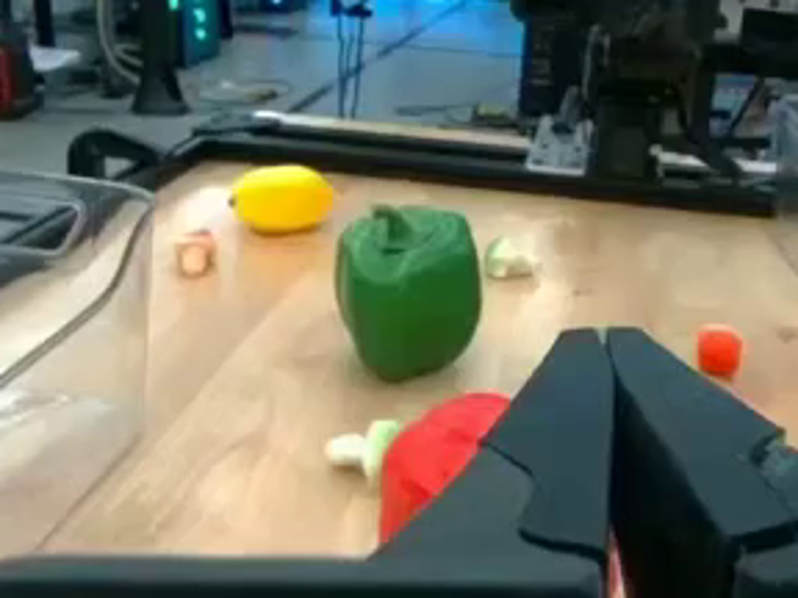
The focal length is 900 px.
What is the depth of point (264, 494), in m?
0.372
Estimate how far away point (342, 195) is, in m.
0.722
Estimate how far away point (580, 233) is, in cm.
67.9
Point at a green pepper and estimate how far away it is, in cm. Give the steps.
Location: (408, 258)
Endpoints: (408, 209), (408, 377)
Span in pixels = 377 - 209 = 168 px
Physical span ≈ 8.6 cm
Depth = focal length * physical span / span in pixels = 900 * 8.6 / 168 = 46.1 cm
